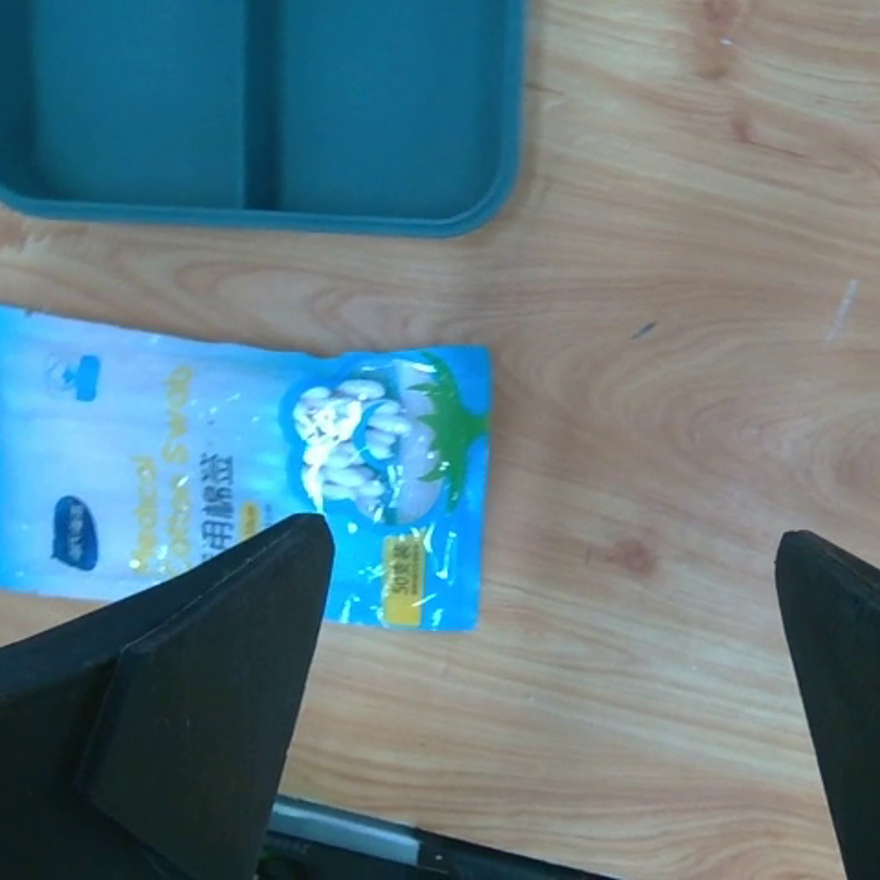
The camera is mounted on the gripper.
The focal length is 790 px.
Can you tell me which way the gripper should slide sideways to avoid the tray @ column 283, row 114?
right
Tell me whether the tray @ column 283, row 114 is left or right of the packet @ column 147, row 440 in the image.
right
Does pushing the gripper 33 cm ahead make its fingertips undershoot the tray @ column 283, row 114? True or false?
False
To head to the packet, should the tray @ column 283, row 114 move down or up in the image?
down
